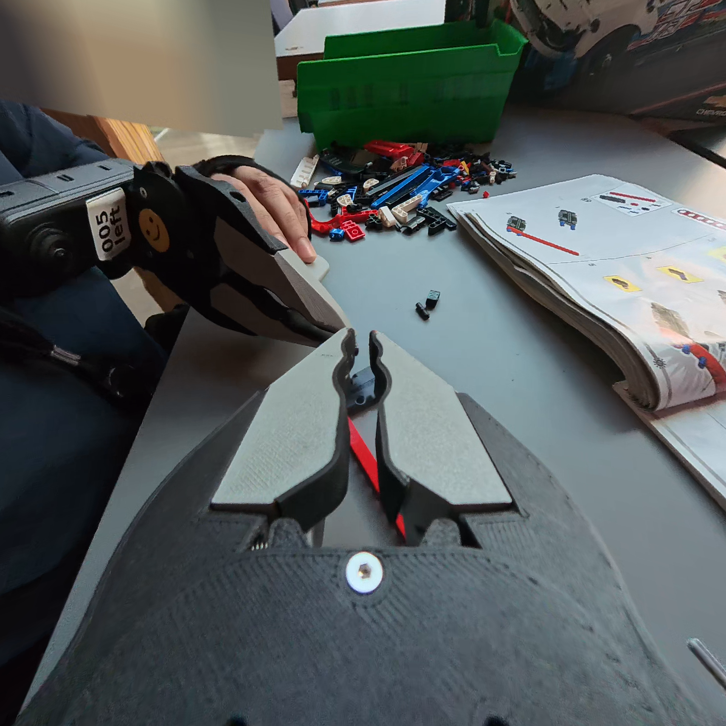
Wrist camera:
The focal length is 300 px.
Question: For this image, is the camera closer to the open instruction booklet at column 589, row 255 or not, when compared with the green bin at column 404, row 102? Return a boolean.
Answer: true

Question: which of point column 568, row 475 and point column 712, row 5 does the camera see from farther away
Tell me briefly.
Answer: Point column 712, row 5 is the more distant one.

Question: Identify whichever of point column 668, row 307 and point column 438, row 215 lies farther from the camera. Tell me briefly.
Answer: Point column 438, row 215 is more distant.

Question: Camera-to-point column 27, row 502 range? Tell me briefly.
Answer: 17.6 centimetres or so.

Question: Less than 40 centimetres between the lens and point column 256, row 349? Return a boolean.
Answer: true

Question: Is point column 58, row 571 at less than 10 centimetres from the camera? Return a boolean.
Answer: false

